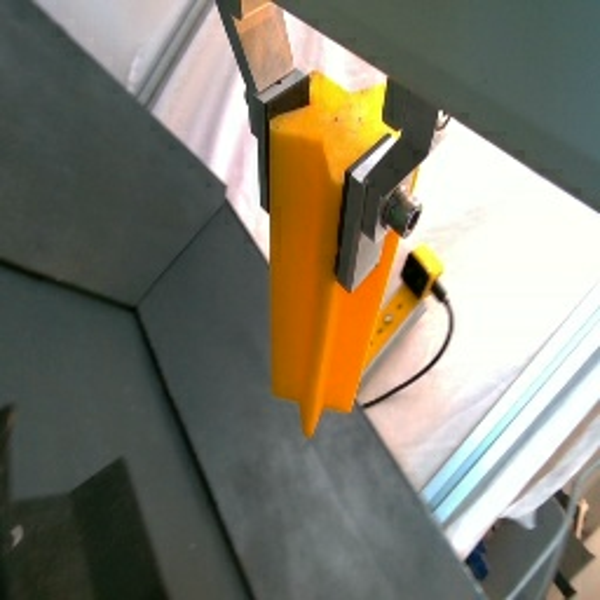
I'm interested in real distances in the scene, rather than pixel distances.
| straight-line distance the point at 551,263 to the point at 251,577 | 485 mm. |
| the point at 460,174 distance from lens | 579 mm. |
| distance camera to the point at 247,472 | 406 mm. |
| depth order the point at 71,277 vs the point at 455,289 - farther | The point at 455,289. |
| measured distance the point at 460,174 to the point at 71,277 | 560 mm. |
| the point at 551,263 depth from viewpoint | 499 mm. |
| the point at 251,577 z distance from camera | 355 mm. |
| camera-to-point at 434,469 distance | 507 mm. |
